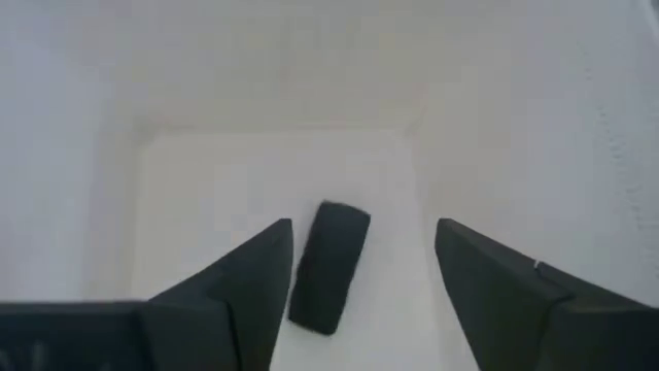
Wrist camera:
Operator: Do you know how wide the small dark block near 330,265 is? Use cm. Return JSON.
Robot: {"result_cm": 4.4}
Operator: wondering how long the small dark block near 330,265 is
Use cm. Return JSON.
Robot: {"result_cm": 10.1}
